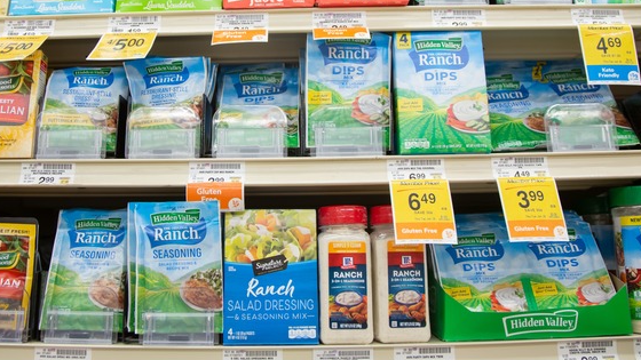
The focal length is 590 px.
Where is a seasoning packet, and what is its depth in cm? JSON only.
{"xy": [175, 264], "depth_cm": 65.9}
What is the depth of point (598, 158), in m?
0.66
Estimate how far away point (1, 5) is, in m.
0.73
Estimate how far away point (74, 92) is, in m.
0.73
